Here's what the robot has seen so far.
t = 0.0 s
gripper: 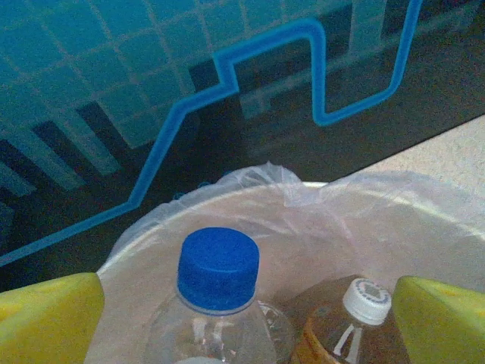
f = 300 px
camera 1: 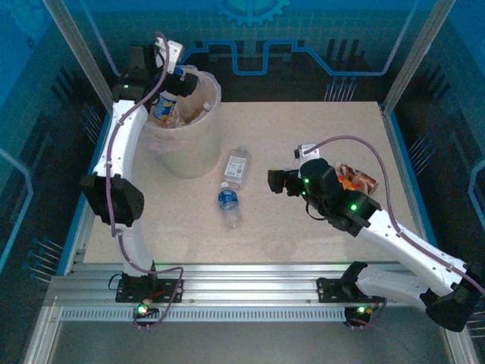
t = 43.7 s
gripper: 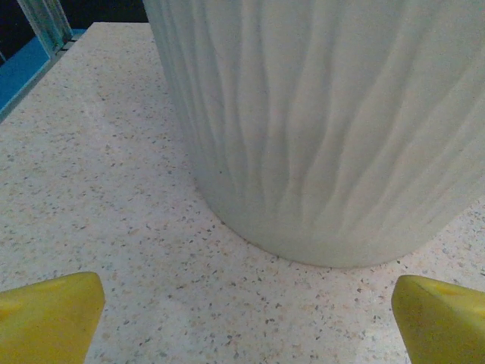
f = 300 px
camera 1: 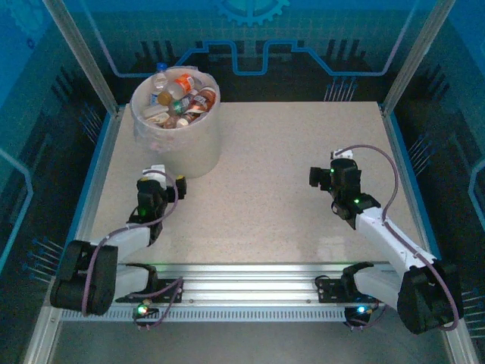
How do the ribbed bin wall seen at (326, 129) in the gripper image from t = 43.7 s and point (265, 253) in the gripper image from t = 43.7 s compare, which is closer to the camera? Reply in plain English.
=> The ribbed bin wall seen at (326, 129) in the gripper image from t = 43.7 s sits closer.
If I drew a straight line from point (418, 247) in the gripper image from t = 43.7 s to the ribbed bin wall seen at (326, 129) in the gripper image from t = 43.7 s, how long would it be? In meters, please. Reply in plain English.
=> About 0.144 m, straight-line.
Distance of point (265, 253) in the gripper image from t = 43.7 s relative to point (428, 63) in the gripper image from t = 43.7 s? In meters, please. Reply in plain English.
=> Somewhere around 0.153 m.
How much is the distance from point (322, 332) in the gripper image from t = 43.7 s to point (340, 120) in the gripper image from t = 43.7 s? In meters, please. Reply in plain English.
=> That's roughly 0.132 m.
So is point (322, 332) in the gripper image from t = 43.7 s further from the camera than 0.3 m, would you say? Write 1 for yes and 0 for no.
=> 0
